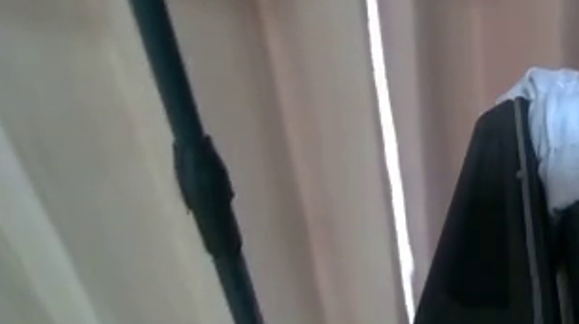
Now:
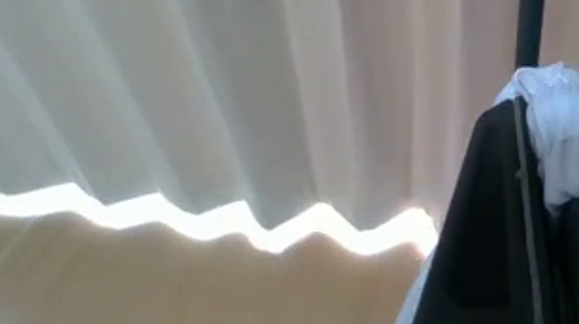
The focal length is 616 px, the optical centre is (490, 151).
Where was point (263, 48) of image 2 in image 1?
[4, 313]
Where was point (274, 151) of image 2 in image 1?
out of view
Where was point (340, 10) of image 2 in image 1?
[88, 262]
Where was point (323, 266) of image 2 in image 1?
out of view
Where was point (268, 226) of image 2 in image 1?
out of view
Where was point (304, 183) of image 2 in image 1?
out of view
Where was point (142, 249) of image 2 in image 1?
out of view
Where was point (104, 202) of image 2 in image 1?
out of view
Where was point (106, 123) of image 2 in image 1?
out of view
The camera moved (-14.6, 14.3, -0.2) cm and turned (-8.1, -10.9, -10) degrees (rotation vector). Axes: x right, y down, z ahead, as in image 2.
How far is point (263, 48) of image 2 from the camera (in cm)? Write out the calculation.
Same point in image 1: (4, 313)
Lens distortion: too large to triangulate
Depth by eye ≈ 90.0 cm
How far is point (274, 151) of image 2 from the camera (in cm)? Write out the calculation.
Same point in image 1: out of view, so can't triangulate
Depth by eye ≈ 103.6 cm
